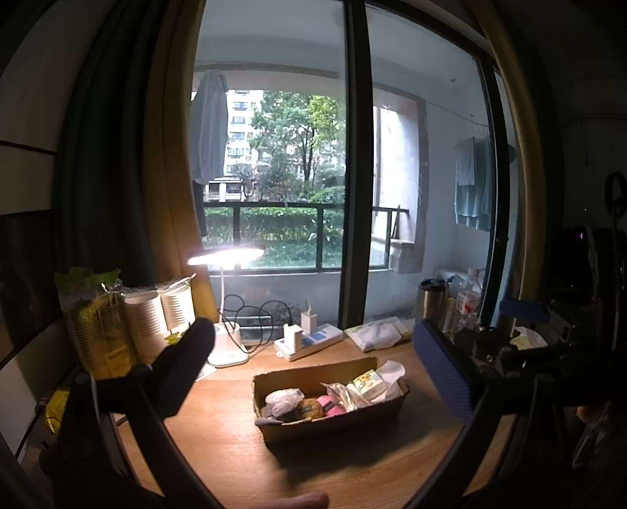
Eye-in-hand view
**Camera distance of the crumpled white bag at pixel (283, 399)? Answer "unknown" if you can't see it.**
32.8 cm

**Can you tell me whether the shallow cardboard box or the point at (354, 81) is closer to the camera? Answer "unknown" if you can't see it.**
the shallow cardboard box

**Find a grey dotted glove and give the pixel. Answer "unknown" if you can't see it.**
unknown

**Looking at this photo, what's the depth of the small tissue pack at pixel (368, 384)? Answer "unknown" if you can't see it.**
38.0 cm

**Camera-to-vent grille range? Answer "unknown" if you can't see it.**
unknown

